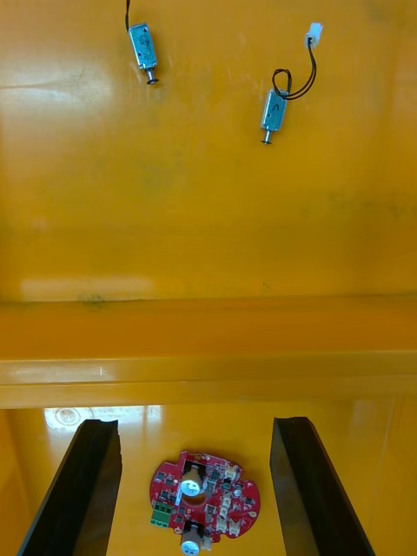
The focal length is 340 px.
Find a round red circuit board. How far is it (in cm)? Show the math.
Position in the image: (204, 504)
Endpoints: (162, 464), (240, 535)
Size in pixels = √((240 - 162)² + (535 - 464)²) = 105 px
True size ≈ 8.8 cm
Distance = focal length · true size / size in pixels = 340 · 8.8 / 105 = 28.5 cm
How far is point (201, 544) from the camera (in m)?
0.279
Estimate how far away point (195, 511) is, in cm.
28.2
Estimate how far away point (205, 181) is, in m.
0.210
